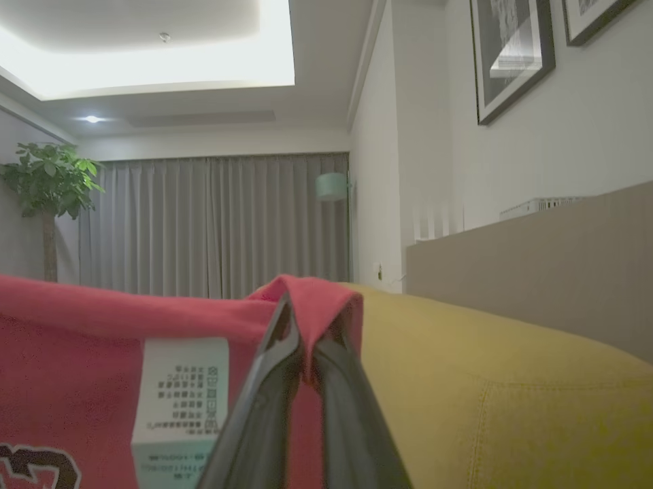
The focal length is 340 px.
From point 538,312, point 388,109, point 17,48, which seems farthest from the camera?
point 17,48

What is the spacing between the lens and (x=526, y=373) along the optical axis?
0.383 metres

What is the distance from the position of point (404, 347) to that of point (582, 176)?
0.689 metres

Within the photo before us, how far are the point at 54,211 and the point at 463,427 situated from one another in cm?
358.2

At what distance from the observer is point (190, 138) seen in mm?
3605

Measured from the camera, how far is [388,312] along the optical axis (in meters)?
0.915

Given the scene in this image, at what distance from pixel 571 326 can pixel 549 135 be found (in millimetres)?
656

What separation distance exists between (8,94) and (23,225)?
3.571 feet

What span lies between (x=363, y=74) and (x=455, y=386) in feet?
8.469

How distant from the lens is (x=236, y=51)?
256.5 centimetres

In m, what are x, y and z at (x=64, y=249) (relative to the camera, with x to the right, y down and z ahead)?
(-2.673, 0.045, 3.208)

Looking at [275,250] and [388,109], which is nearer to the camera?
[388,109]

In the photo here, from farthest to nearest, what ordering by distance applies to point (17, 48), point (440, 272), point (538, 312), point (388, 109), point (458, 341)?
point (17, 48) → point (388, 109) → point (440, 272) → point (538, 312) → point (458, 341)

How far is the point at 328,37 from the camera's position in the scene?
2.332 metres

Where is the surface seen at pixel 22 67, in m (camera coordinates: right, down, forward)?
(-2.392, -1.409, 2.500)

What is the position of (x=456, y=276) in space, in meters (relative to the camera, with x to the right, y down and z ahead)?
(0.422, 0.106, 1.120)

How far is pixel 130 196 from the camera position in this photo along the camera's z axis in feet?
11.701

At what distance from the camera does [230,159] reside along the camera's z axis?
12.029ft

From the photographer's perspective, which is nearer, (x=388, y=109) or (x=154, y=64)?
(x=388, y=109)

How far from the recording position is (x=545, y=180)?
105.4 centimetres

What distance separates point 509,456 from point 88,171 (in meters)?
3.623

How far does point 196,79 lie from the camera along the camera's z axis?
2726 millimetres

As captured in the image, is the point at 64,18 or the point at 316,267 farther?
the point at 316,267
